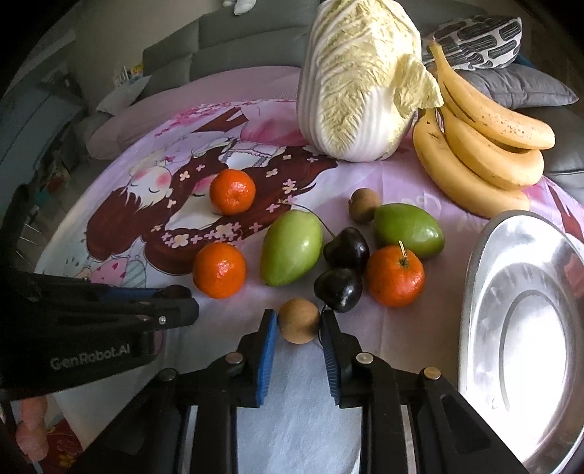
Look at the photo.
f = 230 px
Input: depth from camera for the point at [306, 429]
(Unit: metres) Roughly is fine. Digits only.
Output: 0.10
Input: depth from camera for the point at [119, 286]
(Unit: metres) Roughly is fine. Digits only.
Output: 0.16
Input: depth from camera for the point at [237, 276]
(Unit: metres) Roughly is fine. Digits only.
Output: 0.14
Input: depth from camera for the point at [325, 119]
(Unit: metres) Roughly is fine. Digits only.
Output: 0.17
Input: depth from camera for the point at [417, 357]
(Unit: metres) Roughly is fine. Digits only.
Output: 0.11
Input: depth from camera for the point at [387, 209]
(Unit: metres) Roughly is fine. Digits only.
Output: 0.14
